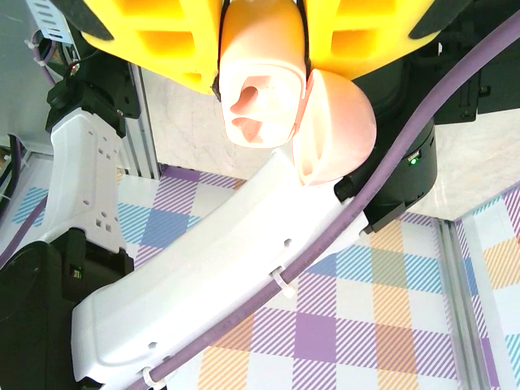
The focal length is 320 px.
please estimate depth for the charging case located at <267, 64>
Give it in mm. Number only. 67
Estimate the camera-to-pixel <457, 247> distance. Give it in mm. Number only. 786
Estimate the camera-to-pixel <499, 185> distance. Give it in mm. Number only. 630
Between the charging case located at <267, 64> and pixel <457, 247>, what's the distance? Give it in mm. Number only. 878
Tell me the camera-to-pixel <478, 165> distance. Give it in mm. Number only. 582
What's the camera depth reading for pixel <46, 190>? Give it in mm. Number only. 700
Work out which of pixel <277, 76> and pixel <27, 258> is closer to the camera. pixel <277, 76>
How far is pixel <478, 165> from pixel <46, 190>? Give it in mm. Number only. 889
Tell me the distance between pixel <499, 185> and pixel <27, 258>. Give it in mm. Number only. 757
